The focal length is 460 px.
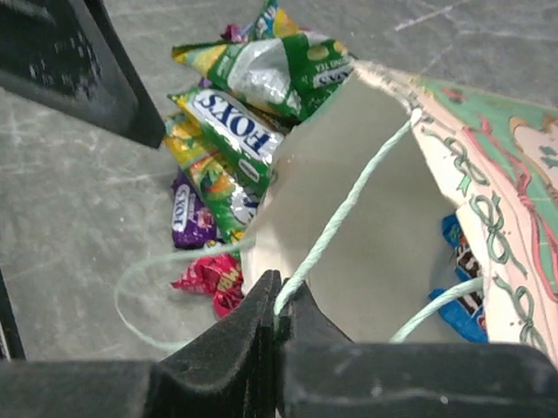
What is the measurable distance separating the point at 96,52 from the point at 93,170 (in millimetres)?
353

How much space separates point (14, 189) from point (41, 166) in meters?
0.034

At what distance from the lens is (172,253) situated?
43.0cm

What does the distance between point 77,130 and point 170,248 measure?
0.179 metres

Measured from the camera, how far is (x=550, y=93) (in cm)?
48.0

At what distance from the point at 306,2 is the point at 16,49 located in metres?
0.478

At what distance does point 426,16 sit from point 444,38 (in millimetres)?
38

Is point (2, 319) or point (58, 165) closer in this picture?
point (2, 319)

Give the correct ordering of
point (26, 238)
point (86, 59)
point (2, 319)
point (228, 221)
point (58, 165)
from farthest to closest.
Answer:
point (58, 165) → point (26, 238) → point (2, 319) → point (228, 221) → point (86, 59)

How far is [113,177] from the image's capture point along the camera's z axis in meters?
0.471

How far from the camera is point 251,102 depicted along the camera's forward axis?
0.381 meters

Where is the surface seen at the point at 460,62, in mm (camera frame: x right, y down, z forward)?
(201, -163, 506)

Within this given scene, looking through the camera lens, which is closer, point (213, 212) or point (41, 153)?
point (213, 212)

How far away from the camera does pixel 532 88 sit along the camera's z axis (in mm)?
484

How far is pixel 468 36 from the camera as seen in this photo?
52.2cm

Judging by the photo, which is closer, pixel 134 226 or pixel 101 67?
pixel 101 67

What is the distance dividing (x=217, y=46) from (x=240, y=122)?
7.5cm

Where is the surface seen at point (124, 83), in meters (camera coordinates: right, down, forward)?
(-0.050, -0.040, 0.152)

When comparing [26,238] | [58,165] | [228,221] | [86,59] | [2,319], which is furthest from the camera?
[58,165]

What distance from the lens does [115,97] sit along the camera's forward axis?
0.498 ft

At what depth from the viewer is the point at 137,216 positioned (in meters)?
0.450

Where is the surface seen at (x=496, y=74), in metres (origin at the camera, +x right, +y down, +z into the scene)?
(0.238, -0.148, 0.496)

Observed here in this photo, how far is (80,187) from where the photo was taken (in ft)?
1.537
